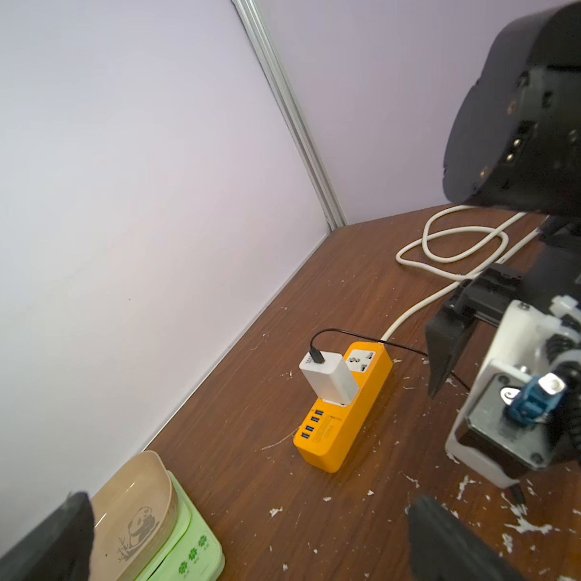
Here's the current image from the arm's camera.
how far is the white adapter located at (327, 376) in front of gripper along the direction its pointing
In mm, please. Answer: about 231 millimetres
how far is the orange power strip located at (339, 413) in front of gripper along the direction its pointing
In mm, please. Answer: about 219 millimetres
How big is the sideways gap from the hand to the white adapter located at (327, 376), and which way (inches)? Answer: right 3.5 inches
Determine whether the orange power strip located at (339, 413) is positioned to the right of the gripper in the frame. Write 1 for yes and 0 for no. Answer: 1
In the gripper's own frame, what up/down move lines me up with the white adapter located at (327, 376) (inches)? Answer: down 5.2 inches
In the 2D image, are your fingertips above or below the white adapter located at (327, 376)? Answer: below
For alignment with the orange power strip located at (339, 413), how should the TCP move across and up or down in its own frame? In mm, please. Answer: right 104 millimetres / down 170 millimetres
